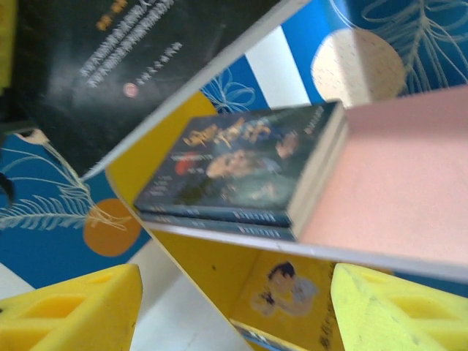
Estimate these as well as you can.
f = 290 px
forward distance from the jaw tips along the gripper's pointing direction to the cover at [241, 160] ... 187 millimeters.
forward distance from the jaw tips along the gripper's pointing direction to the yellow book at [283, 312] ... 211 millimeters.
required lateral move for the yellow book at [283, 312] ... Right.
sideways alignment to the cover at [241, 160] ... 6 millimeters right.
